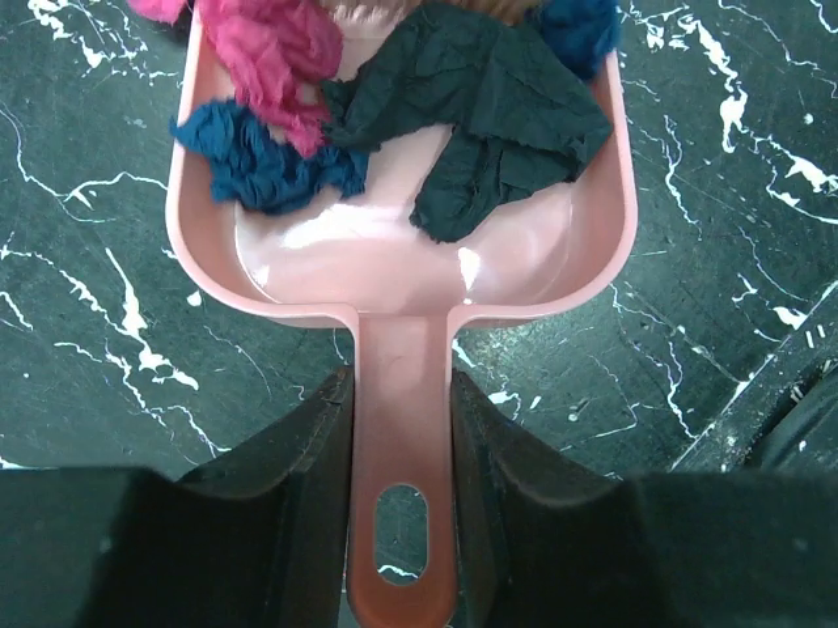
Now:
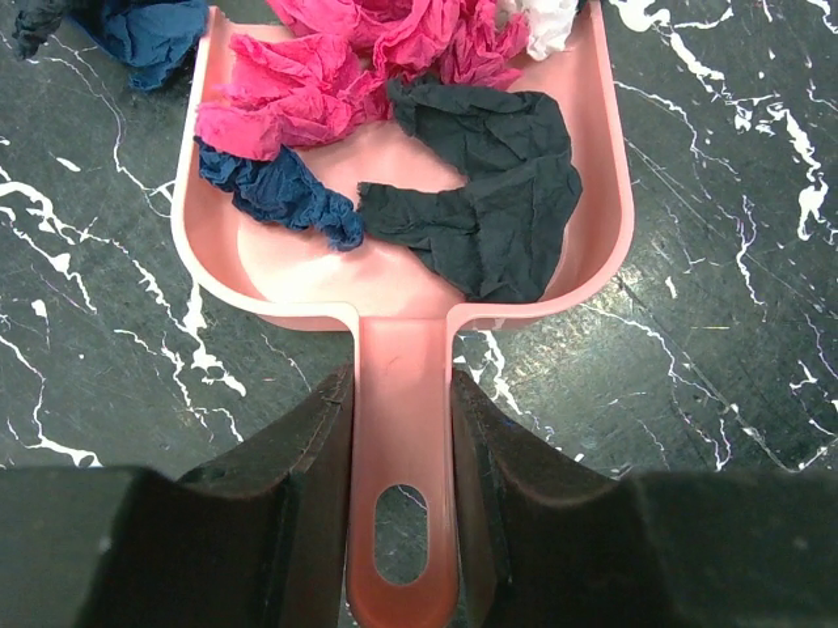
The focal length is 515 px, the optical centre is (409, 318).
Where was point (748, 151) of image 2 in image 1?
[664, 69]
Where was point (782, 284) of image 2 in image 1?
[713, 200]
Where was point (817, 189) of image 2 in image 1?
[737, 98]
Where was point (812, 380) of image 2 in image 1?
[753, 290]
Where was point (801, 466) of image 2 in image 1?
[751, 376]
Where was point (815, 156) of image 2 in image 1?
[731, 65]
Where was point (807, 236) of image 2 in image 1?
[732, 148]
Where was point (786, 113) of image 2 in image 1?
[697, 24]
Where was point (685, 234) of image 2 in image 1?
hidden
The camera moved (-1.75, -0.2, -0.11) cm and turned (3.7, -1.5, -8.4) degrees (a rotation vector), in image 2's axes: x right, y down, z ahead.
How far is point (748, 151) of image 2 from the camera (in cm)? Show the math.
In image 1: (664, 69)
Lens distortion: small
With the camera's turn undone = (664, 69) rotated by (-3.7, 1.5, 8.4) degrees = (705, 145)
Parallax in x = 705 - 748 = -43 px
Pixels from centre = 705 - 409 = 296 px
Depth = (focal length * move right - pixels from centre * move ahead) / parallax = (515 * (-1.75) - 296 * (-0.11)) / (-43) = (-901.25 - (-32.56)) / (-43) = -868.69 / (-43) = 20.2 cm
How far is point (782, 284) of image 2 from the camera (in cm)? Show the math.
In image 1: (713, 200)
Lens distortion: small
With the camera's turn undone = (713, 200) rotated by (-3.7, 1.5, 8.4) degrees = (740, 279)
Parallax in x = 740 - 782 = -42 px
Pixels from centre = 740 - 409 = 331 px
Depth = (focal length * move right - pixels from centre * move ahead) / parallax = (515 * (-1.75) - 331 * (-0.11)) / (-42) = (-901.25 - (-36.41)) / (-42) = -864.84 / (-42) = 20.6 cm
